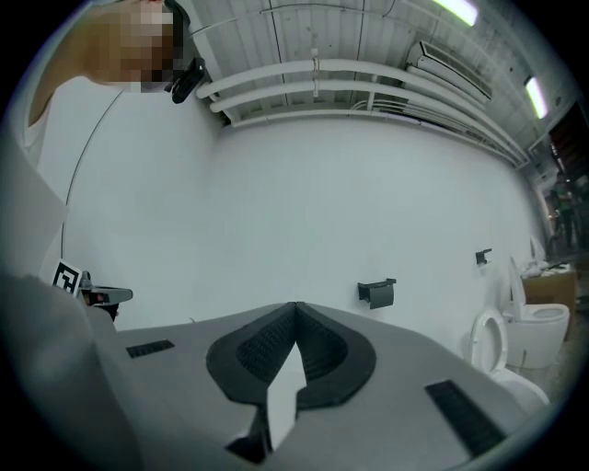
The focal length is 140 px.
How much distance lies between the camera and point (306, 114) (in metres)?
1.06

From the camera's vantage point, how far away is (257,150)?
3.437 ft

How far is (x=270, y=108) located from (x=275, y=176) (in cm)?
106.2

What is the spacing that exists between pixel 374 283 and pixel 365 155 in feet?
3.08

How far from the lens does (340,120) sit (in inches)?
42.64

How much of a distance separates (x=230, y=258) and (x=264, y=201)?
425 millimetres

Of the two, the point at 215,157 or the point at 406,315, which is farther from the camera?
the point at 215,157

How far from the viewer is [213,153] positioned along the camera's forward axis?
1.10 meters

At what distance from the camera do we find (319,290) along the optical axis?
28.52 inches

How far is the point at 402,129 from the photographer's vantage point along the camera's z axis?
1011 millimetres

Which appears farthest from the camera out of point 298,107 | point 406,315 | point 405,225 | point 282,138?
point 298,107

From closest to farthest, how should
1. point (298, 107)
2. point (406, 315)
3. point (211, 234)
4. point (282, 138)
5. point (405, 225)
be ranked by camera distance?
1. point (406, 315)
2. point (405, 225)
3. point (211, 234)
4. point (282, 138)
5. point (298, 107)

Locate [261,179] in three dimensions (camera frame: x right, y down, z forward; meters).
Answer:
(-0.249, -0.391, 0.955)

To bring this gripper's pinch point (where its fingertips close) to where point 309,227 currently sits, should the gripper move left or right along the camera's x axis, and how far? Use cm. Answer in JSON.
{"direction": "right", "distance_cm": 8.7}

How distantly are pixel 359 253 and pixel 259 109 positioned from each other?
5.903 feet

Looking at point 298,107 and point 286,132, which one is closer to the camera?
point 286,132

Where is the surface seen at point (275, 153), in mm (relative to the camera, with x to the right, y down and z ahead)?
(-165, -646, 1017)

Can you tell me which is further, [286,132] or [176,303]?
[286,132]

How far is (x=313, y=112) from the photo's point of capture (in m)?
1.05

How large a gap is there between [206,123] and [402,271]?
196.2cm

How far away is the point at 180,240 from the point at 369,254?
1.17 m

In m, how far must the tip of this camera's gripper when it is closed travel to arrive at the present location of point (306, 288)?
0.68

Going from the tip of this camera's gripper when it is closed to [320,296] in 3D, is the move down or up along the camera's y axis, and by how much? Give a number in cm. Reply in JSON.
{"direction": "down", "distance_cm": 29.2}

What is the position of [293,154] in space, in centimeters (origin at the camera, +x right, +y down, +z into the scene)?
(-2.4, -62.1, 99.6)

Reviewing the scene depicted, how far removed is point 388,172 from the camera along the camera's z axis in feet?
2.89

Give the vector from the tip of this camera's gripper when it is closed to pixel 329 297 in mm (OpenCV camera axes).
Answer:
(186, 297, 602)

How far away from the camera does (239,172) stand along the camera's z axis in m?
1.00
